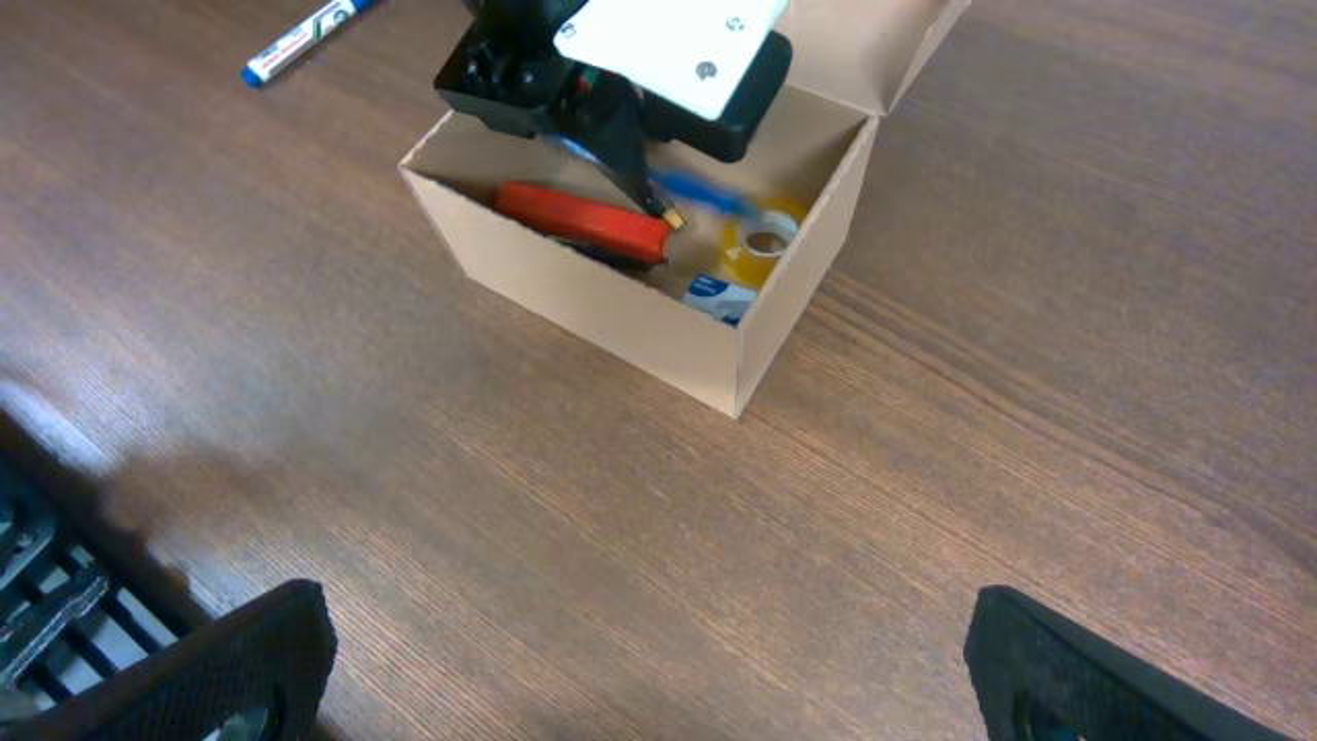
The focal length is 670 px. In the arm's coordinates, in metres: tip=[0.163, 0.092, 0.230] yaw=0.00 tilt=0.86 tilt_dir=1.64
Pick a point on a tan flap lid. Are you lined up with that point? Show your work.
Tan flap lid: pixel (867, 42)
Where the gripper would land if it went straight down: (695, 657)
Offset right in the picture ≈ 0.098 m
Offset up in the picture ≈ 0.290 m
Picture right, in the arm's axes = (cos(yaw), sin(yaw)) = (cos(0.00), sin(0.00)) = (1.000, 0.000)
Picture up, in the arm's axes = (-sin(yaw), cos(yaw)) = (0.000, 1.000)
Move = offset right × picture right + offset up × picture up = 0.098 × (1.000, 0.000) + 0.290 × (0.000, 1.000) = (0.098, 0.290) m
Target = tip + move = (0.163, 0.092) + (0.098, 0.290) = (0.261, 0.382) m
Distance to move = √(0.098² + 0.290²) = 0.306 m
Lined up (within 0.02 m)? 0.306 ≥ 0.02, so no
